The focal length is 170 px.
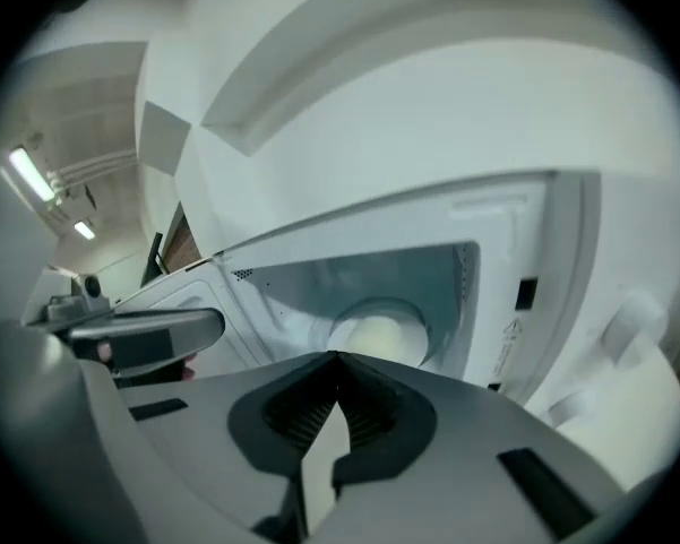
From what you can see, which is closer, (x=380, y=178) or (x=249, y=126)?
(x=380, y=178)

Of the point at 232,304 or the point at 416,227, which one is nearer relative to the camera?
the point at 416,227

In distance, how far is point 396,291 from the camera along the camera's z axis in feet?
1.210

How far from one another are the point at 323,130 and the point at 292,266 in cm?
36.8

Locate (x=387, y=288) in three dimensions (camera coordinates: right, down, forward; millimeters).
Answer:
(108, 39, 381)

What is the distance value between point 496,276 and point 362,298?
326 mm

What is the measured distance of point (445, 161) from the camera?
11.26 inches

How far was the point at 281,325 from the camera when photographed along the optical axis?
0.984 feet

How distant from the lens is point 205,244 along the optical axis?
601 mm

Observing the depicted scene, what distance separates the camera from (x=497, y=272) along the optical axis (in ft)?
0.244

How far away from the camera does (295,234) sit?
12.8cm

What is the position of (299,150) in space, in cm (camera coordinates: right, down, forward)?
(-12.2, -35.6, 43.2)

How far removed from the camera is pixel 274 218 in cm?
60.1

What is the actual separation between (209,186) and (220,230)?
148 mm

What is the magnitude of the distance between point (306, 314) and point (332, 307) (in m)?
0.063

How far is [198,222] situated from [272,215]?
0.314 m

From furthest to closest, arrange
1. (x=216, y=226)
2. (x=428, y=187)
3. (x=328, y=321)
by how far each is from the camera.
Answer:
(x=216, y=226), (x=328, y=321), (x=428, y=187)

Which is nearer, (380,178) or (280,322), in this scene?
(280,322)

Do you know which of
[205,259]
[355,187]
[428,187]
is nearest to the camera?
[428,187]

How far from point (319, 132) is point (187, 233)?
140.4 cm

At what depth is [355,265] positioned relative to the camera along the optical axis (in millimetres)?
412

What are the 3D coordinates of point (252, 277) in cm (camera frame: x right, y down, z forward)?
(-13.6, 1.0, 25.2)

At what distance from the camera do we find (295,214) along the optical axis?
543 millimetres
